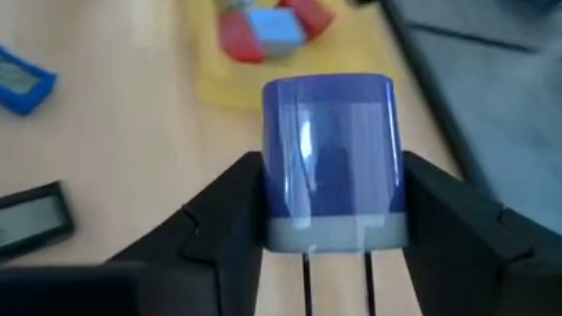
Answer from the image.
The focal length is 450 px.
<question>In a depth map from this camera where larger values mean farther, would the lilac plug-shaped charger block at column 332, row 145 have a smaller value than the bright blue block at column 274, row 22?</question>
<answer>Yes</answer>
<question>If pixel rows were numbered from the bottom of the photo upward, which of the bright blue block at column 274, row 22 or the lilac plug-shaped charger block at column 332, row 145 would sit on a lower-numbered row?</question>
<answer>The lilac plug-shaped charger block</answer>
